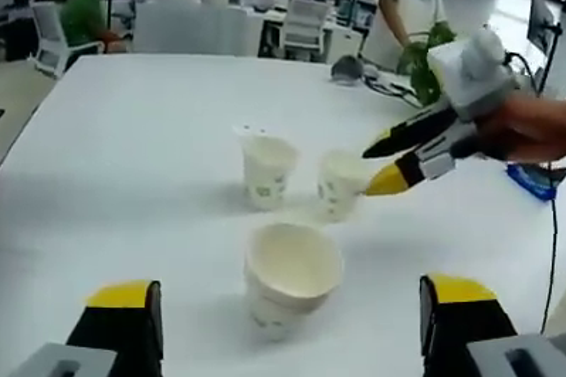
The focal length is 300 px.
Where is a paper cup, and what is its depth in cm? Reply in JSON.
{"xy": [270, 158], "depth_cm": 39.6}
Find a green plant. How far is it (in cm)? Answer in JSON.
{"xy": [412, 64], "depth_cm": 84.7}
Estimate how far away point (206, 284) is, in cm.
29.8
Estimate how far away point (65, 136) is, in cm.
46.5
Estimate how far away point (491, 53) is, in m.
0.214
